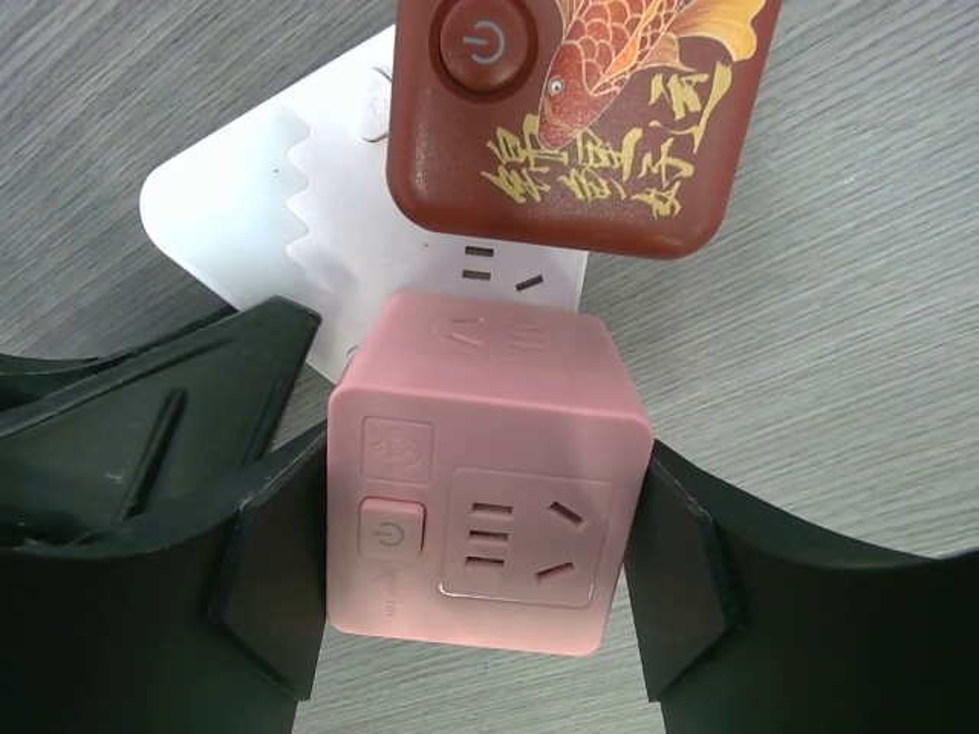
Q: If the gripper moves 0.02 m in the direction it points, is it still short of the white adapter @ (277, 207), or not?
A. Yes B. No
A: A. Yes
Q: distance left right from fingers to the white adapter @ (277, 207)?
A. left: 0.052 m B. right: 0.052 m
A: A. left: 0.052 m
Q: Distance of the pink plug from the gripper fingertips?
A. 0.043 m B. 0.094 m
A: A. 0.043 m
